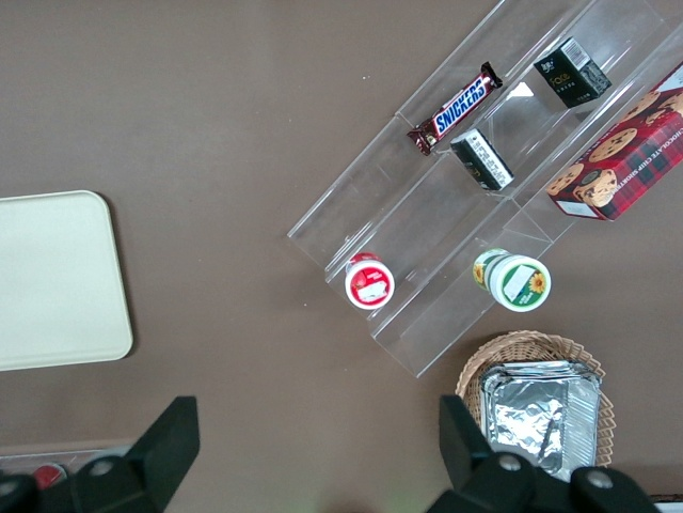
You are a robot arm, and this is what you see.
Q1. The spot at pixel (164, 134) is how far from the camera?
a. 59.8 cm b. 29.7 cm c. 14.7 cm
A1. a

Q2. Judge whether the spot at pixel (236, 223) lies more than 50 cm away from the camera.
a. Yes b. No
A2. a

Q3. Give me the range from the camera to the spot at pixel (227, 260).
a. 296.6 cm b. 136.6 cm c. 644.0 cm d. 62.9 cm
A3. d

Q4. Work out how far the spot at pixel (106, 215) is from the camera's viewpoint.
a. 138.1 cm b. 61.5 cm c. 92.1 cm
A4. b

